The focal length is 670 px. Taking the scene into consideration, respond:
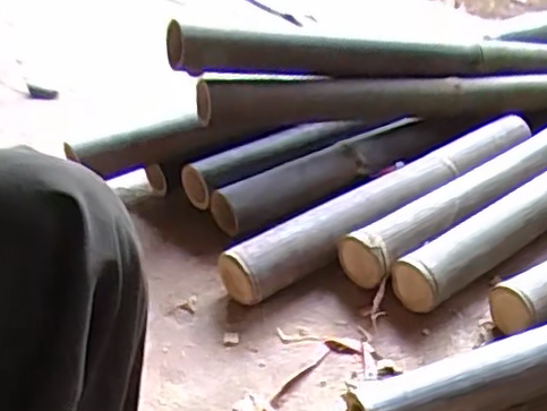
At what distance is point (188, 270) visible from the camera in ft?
3.06

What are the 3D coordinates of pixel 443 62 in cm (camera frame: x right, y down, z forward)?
(27.6, -23.0, 109.3)

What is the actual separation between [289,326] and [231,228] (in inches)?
7.58

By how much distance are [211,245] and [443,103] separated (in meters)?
0.45

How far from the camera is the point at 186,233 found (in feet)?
3.23

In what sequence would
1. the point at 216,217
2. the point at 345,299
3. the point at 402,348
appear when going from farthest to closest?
the point at 216,217 > the point at 345,299 > the point at 402,348

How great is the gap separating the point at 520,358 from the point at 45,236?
1.828ft

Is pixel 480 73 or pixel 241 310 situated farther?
pixel 480 73

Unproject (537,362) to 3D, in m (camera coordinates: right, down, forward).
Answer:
(0.294, 0.174, 0.706)

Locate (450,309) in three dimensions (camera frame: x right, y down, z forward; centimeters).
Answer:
(23.2, 13.6, 85.8)

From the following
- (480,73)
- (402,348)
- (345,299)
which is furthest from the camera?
(480,73)

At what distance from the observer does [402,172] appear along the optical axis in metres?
1.01

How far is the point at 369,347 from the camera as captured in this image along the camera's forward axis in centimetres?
81.5

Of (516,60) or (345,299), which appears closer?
(345,299)

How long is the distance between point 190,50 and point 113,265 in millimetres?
627

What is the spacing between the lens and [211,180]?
1.00m

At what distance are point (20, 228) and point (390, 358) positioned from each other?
547 mm

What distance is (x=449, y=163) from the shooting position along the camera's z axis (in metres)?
1.04

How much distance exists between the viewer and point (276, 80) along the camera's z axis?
100.5 cm

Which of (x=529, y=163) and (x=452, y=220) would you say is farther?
(x=529, y=163)

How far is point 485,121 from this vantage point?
1125mm

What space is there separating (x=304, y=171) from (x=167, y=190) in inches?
8.27

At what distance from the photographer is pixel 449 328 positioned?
83.8 cm
